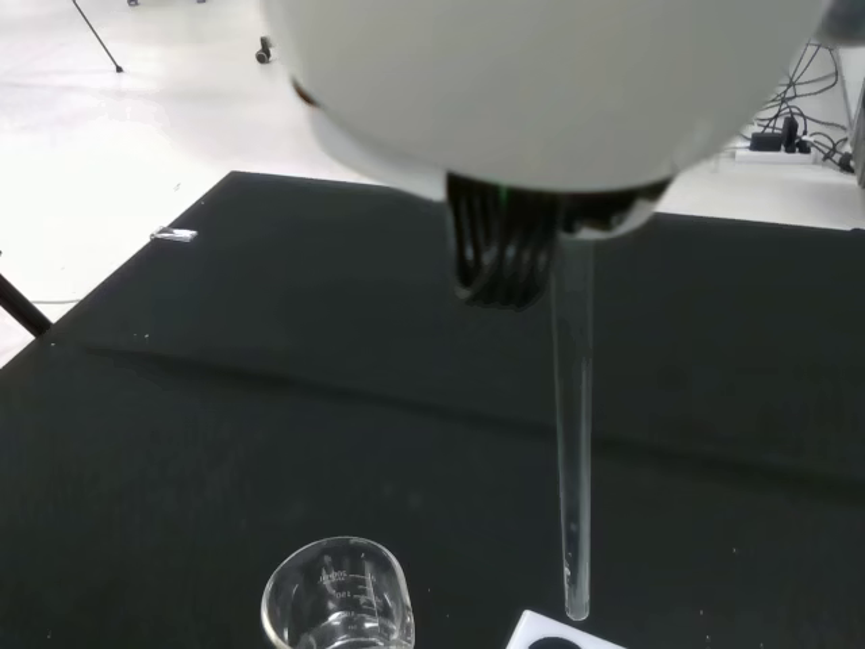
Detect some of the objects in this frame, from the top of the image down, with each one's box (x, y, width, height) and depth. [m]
1. black power adapter: [781, 116, 18, 38], 2.376 m
2. black power adapter: [749, 133, 35, 18], 2.402 m
3. white power strip: [734, 149, 84, 16], 2.402 m
4. clear plastic piece: [150, 226, 47, 17], 0.863 m
5. glass beaker: [261, 537, 153, 112], 0.428 m

